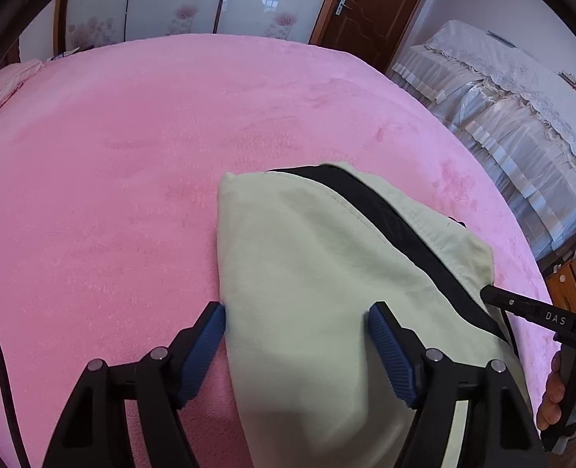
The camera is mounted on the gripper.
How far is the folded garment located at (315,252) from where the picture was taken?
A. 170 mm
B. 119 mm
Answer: B.
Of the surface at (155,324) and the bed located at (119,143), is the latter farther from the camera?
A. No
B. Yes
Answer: B.
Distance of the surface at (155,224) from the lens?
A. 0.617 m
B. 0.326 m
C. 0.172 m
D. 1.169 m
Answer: C.
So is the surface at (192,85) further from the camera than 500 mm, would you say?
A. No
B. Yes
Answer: A.
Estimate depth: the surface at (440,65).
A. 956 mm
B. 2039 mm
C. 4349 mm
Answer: A.
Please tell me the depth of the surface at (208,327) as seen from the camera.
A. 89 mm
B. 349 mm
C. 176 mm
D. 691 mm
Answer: A.
